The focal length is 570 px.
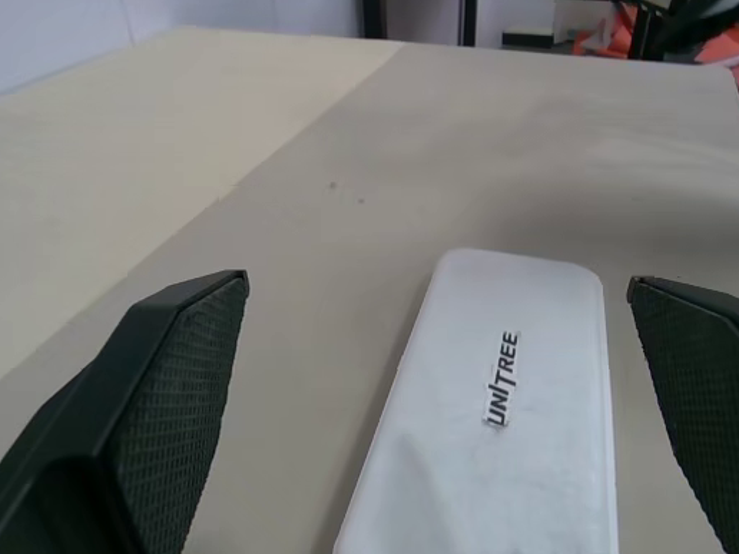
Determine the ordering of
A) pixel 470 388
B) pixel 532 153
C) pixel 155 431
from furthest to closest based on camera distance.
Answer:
1. pixel 532 153
2. pixel 470 388
3. pixel 155 431

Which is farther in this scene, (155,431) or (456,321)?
(456,321)

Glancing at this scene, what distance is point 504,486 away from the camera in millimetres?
187

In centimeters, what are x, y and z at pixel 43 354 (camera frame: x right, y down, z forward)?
(-16.4, 3.9, 29.3)

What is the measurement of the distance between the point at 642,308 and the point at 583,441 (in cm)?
11.9

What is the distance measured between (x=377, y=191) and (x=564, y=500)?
28.0 centimetres

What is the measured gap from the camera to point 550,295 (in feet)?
0.889

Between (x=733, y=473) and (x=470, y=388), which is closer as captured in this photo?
(x=733, y=473)

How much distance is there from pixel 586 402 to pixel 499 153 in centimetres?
28.8

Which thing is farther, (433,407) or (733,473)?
(433,407)

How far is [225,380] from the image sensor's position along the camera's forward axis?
9.3 cm

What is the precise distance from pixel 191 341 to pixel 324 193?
0.346 meters

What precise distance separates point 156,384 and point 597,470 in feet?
0.556

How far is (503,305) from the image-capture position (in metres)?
0.265

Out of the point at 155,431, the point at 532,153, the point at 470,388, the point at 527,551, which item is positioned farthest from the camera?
the point at 532,153

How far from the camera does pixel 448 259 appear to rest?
0.297 meters

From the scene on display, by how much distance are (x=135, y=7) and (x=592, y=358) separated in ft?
2.505

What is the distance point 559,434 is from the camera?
0.669ft

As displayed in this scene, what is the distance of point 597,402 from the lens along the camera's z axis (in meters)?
0.216

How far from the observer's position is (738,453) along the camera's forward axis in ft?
0.227

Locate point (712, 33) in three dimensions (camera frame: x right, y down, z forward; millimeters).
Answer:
(188, -134, 290)

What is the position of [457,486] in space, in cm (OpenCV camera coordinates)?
(3.0, 7.0, 18.9)

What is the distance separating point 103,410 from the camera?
6.2 cm
